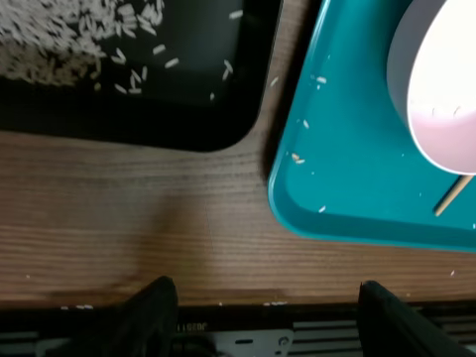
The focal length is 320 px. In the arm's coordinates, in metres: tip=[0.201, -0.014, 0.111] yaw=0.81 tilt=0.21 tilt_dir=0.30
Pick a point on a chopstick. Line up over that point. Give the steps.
Chopstick: pixel (462, 181)
Where the gripper would land: (232, 131)
Error right in the image: about 0.176 m
Error up in the image: about -0.052 m
Image right, in the arm's axes = (cos(yaw), sin(yaw)) = (cos(0.81), sin(0.81)) = (0.689, 0.724)
Image up, in the arm's axes = (-sin(yaw), cos(yaw)) = (-0.724, 0.689)
Move = error right * image right + error up * image up = 0.176 * (0.689, 0.724) + (-0.052) * (-0.724, 0.689) = (0.159, 0.092) m
New position = tip + move = (0.201, -0.014) + (0.159, 0.092) = (0.360, 0.078) m
Length of the move = sqrt(0.159^2 + 0.092^2) = 0.184 m
Lined up to begin with (within 0.02 m)? 0.184 >= 0.02, so no
